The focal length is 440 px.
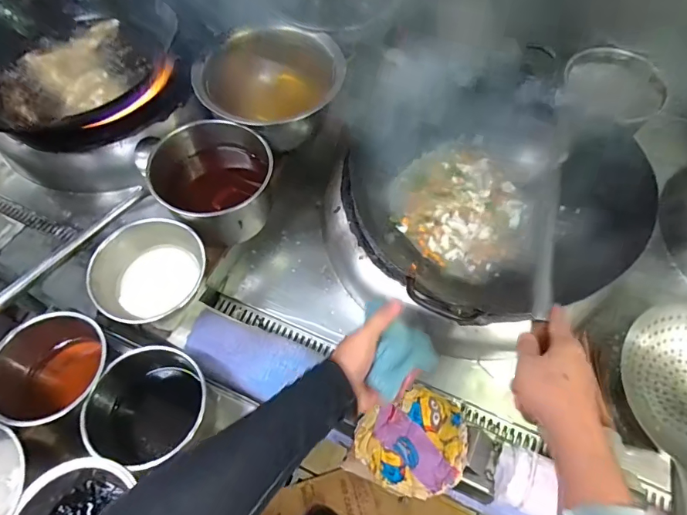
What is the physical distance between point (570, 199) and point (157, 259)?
0.685 m

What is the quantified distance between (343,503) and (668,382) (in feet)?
2.994

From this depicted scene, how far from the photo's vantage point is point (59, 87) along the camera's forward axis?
2.940 feet

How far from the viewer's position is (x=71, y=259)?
2.458 ft

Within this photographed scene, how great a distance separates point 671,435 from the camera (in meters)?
0.631

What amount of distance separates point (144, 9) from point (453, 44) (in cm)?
73.6

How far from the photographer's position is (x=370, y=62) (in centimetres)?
72.2

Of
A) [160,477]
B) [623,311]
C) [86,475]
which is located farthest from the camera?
[623,311]

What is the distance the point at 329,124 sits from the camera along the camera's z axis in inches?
34.18

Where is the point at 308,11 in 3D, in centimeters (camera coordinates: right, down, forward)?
(-7.6, -53.4, 94.5)

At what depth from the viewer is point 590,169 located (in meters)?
0.690

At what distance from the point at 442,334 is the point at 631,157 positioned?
393 mm

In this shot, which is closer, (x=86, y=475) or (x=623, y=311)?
(x=86, y=475)

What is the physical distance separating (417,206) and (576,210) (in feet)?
0.811

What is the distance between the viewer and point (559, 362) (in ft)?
1.315

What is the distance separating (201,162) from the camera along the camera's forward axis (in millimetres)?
784

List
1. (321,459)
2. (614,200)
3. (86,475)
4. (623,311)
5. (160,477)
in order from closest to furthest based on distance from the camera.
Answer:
(160,477) → (86,475) → (614,200) → (623,311) → (321,459)

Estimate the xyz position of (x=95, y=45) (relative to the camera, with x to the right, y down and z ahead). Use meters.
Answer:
(-0.539, -0.462, 0.945)

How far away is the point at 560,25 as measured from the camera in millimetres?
793

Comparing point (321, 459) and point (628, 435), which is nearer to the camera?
point (628, 435)

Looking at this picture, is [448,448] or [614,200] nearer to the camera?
[448,448]

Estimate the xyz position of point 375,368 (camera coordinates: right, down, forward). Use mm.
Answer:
(35, 120, 470)

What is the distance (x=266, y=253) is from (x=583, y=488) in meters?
0.625
